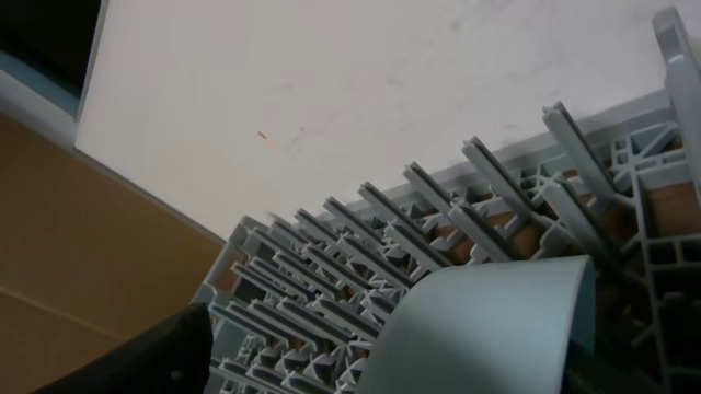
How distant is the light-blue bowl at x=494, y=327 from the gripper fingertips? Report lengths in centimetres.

3.6

